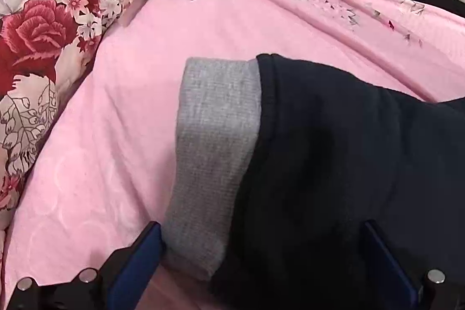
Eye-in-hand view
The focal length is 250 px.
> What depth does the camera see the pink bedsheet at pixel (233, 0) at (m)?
That's 0.227 m.
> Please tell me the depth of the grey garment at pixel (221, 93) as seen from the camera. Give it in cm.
Looks like 10.7 cm.
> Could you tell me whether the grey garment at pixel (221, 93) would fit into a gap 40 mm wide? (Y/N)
Y
